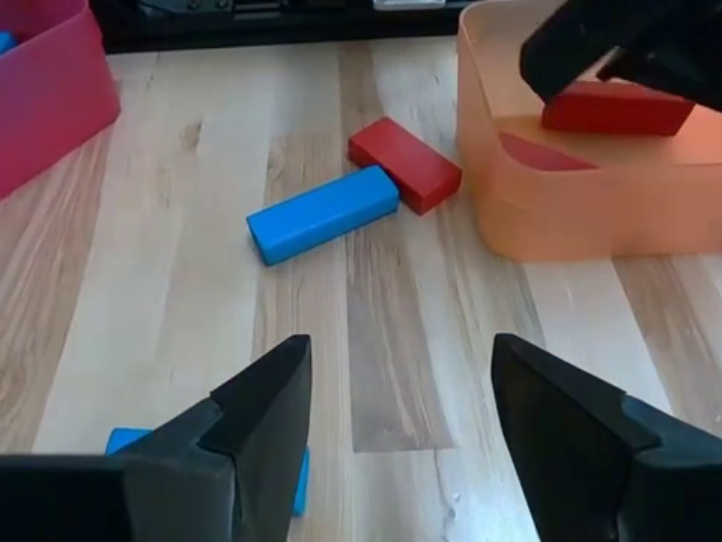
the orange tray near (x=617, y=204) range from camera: 21.2 centimeters.
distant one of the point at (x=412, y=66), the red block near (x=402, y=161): The point at (x=412, y=66).
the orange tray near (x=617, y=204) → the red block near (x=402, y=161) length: 10.7 centimeters.
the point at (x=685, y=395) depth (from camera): 20.3 centimeters.
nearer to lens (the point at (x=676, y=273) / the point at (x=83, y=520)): The point at (x=83, y=520).
